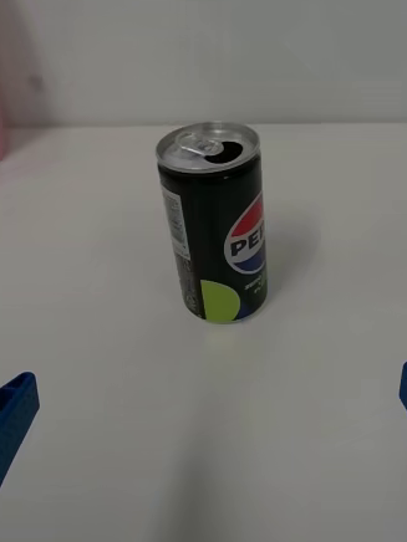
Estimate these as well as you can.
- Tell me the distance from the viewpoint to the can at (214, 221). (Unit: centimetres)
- 24.0 cm
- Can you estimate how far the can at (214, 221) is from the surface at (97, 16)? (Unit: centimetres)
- 32.8 cm
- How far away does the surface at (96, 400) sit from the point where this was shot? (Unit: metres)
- 0.256 m
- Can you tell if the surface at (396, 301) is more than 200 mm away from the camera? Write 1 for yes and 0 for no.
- 1
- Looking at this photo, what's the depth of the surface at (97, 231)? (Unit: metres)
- 0.375 m
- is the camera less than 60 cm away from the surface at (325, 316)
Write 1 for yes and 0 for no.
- 1
